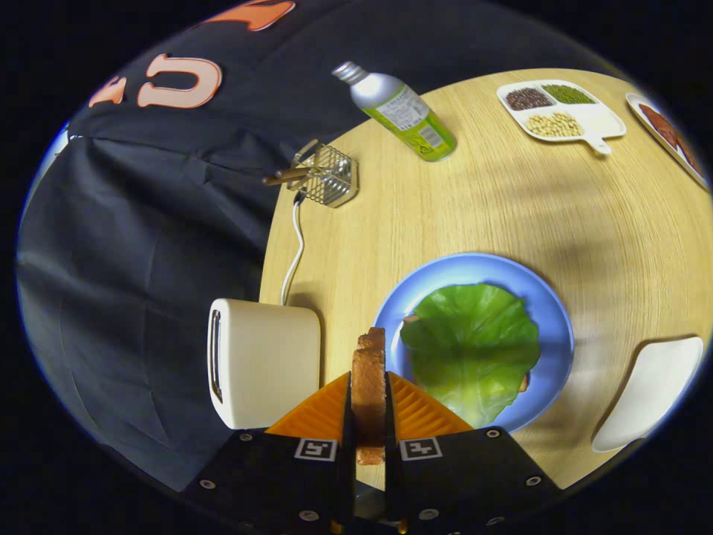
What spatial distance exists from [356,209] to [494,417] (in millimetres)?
378

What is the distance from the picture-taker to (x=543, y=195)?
183mm

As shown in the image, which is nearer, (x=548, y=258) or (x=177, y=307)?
(x=548, y=258)

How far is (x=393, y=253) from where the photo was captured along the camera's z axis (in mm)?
314

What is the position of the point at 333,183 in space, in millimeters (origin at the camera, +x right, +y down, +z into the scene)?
(-38, -152, 362)

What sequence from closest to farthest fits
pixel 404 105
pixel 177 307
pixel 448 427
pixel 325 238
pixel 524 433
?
pixel 448 427
pixel 524 433
pixel 404 105
pixel 325 238
pixel 177 307

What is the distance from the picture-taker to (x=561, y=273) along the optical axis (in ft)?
0.525

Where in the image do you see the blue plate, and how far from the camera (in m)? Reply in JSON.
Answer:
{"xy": [552, 313], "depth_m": 0.143}

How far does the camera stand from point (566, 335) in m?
0.127

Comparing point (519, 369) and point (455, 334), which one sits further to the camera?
point (455, 334)

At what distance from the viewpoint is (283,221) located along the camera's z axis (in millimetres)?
601

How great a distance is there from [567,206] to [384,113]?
21.5 cm

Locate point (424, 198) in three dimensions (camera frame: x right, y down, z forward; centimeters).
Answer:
(8.7, -10.5, 29.8)

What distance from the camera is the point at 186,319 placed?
665 mm

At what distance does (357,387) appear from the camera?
9.9 cm

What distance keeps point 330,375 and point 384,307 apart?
178 mm

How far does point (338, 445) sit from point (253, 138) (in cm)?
98.8

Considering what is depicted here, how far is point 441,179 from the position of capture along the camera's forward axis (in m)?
0.284
